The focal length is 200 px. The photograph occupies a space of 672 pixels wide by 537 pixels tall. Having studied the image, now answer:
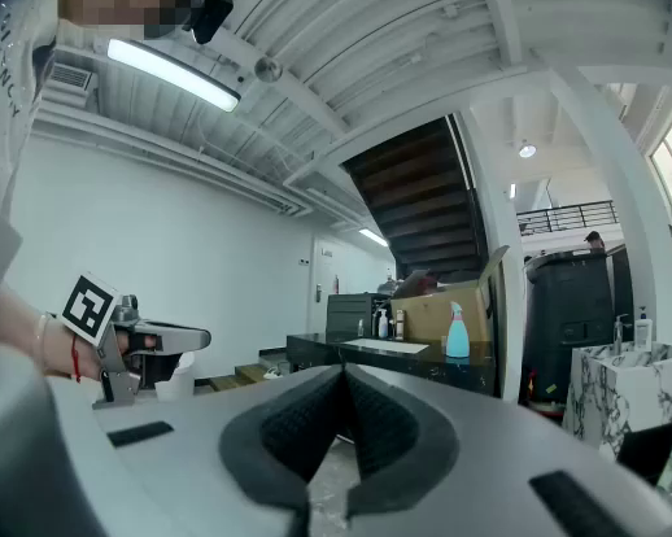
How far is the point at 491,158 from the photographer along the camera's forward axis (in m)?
1.064

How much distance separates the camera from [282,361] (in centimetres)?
250.7

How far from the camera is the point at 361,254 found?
14.801 ft

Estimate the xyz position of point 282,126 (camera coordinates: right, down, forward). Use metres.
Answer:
(-0.590, -1.533, 1.821)

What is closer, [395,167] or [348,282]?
[395,167]

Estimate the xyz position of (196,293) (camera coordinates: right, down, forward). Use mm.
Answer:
(-1651, 294, 2045)

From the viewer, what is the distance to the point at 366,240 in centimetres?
468.1

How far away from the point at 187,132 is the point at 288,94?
137.1 cm

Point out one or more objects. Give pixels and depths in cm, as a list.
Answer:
- bottle (458, 331): 61.3 cm

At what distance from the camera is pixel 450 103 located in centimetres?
118.8

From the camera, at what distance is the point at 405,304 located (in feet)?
3.695

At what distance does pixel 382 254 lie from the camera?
5.124 m

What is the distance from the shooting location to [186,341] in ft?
0.665

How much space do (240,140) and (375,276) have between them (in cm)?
396.5

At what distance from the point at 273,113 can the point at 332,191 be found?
1.430 meters

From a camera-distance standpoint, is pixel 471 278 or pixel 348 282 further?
pixel 348 282

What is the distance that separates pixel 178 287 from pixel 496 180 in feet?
10.228

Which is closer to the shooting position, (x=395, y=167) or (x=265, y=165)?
(x=395, y=167)
